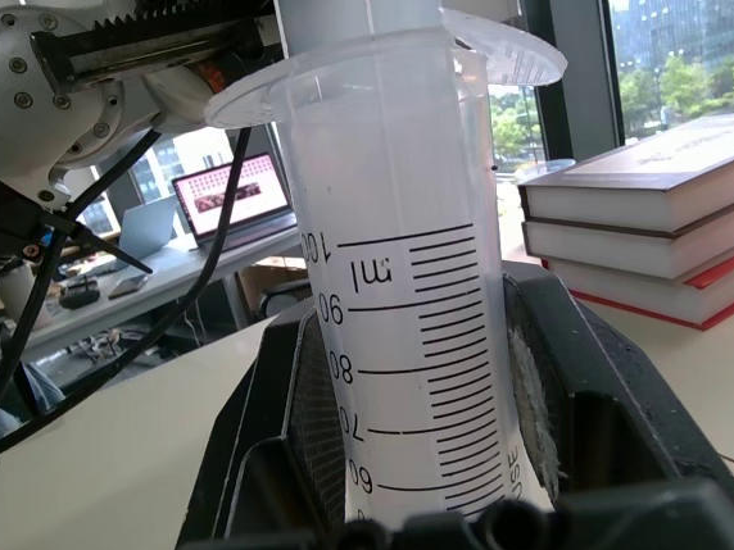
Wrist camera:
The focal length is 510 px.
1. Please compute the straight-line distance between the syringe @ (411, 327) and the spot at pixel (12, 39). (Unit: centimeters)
19 cm.
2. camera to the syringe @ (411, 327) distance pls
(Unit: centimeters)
8 cm.
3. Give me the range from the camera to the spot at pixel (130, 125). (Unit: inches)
8 in.
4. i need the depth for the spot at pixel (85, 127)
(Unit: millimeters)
196 mm.
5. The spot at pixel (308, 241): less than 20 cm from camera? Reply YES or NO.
YES.
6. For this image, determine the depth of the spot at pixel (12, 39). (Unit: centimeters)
18 cm.
